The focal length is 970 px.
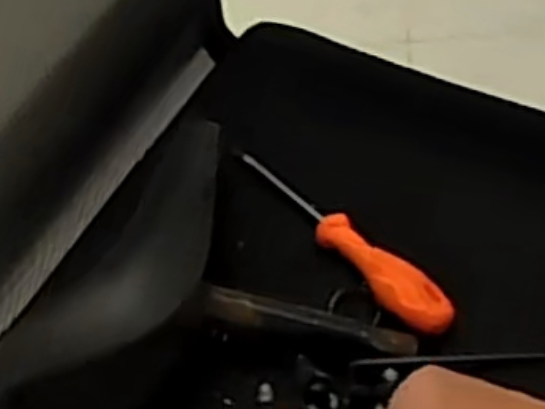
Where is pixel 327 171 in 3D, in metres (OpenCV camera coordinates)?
(0.038, -0.023, 0.674)

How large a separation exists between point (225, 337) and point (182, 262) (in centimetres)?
6.5

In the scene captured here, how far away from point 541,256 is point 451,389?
22.2 centimetres

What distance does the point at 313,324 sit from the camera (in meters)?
0.59

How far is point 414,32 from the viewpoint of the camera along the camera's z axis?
1.31m

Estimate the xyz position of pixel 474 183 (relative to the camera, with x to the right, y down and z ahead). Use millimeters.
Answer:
(137, -14, 662)

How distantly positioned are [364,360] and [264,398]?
0.07 meters

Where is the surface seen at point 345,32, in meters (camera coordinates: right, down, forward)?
(0.098, -0.233, 1.304)

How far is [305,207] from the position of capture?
66.8 cm

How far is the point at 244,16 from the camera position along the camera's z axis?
1281 mm

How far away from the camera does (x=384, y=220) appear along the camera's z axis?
66.1 cm

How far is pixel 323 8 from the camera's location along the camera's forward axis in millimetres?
1276

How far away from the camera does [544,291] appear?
63.9 cm

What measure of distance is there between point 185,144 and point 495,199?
21.1 cm

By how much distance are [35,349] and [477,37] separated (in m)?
0.92

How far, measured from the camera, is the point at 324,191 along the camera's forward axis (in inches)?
26.27

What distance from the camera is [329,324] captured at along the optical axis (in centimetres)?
59.3
